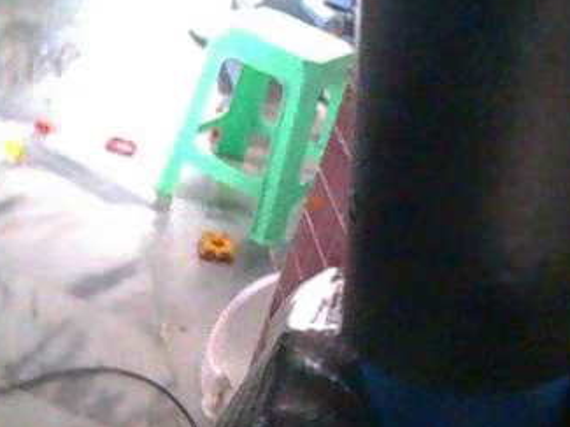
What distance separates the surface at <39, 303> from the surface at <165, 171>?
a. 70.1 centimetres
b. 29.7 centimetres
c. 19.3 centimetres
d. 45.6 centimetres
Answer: d. 45.6 centimetres
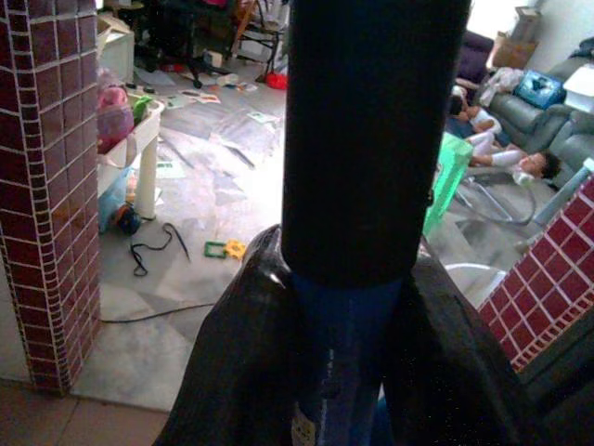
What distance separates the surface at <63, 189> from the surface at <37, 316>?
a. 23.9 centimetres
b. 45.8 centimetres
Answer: a. 23.9 centimetres
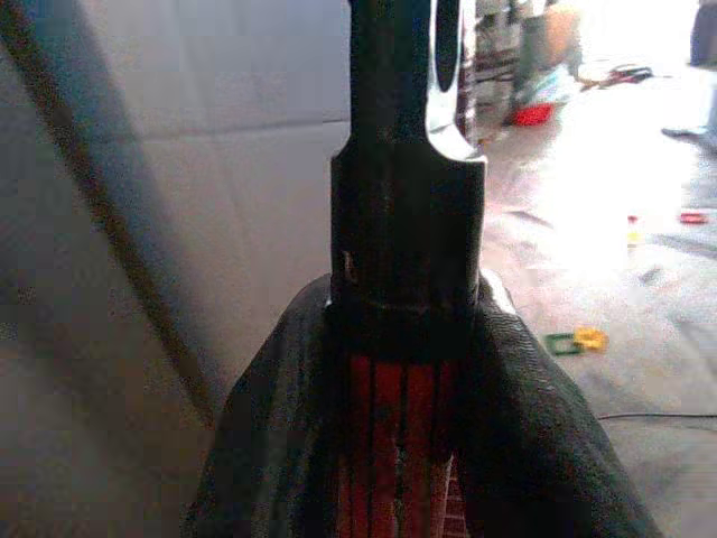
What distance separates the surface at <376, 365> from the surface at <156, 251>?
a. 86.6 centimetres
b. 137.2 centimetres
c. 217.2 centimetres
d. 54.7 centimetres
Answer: d. 54.7 centimetres
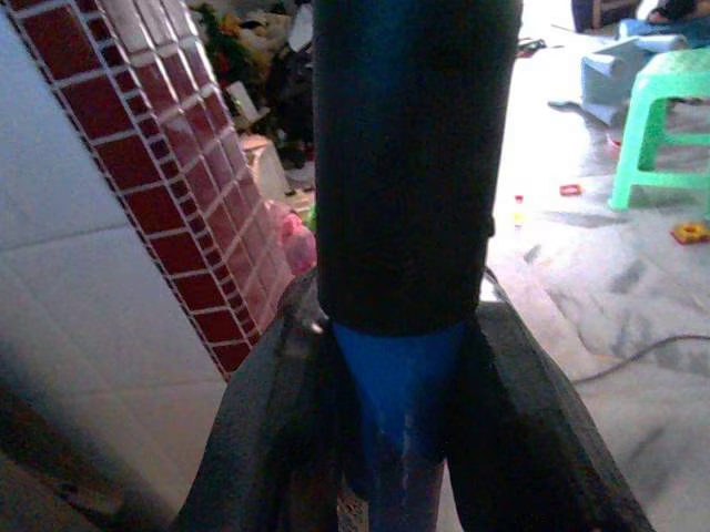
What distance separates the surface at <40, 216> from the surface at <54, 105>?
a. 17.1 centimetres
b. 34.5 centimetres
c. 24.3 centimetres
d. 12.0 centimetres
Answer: d. 12.0 centimetres
